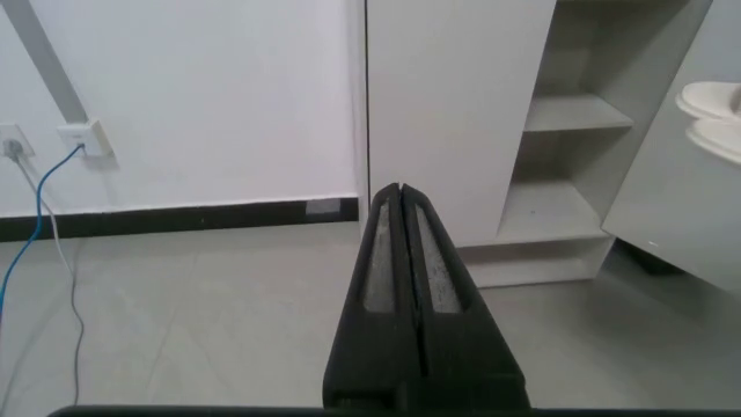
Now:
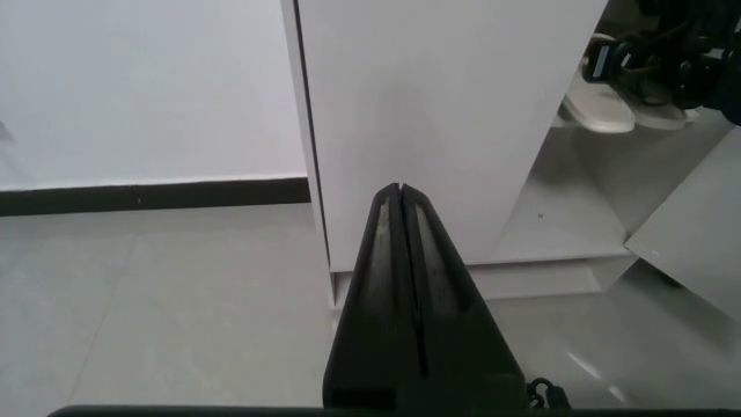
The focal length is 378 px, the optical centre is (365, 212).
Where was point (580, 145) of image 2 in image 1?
[556, 159]
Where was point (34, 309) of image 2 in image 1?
[122, 306]
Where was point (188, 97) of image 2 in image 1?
[257, 131]
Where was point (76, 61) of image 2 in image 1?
[181, 107]
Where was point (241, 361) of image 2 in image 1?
[299, 337]
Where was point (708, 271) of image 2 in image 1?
[660, 231]
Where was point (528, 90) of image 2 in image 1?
[508, 95]
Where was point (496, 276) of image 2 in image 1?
[502, 264]
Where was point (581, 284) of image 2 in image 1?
[573, 268]
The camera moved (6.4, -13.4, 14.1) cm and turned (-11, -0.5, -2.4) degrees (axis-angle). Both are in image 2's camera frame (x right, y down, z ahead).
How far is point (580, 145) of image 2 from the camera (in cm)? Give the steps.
Same point in image 1: (556, 159)
Lens distortion: small
Corrected for the turn = (556, 159) rotated by (11, 0.5, 2.4) degrees = (573, 90)
Shift in y = 90 - 145 = -55 px
Pixels from centre = 90 - 212 = -122 px
Depth = (focal length × move down - pixels from centre × move ahead) / shift = (378 × (-13.4) - (-122) × 14.1) / (-55) = (-5065.2 - (-1720.2)) / (-55) = -3345 / (-55) = 60.8 cm
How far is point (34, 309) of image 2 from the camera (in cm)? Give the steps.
Same point in image 1: (122, 306)
Lens distortion: small
Corrected for the turn = (122, 306) rotated by (11, 0.5, 2.4) degrees = (131, 222)
Shift in x = 131 - 34 = 97 px
Pixels from centre = 131 - 365 = -234 px
Depth = (focal length × move right - pixels from centre × move ahead) / shift = (378 × 6.4 - (-234) × 14.1) / 97 = (2419.2 - (-3299.4)) / 97 = 5718.6 / 97 = 59.0 cm
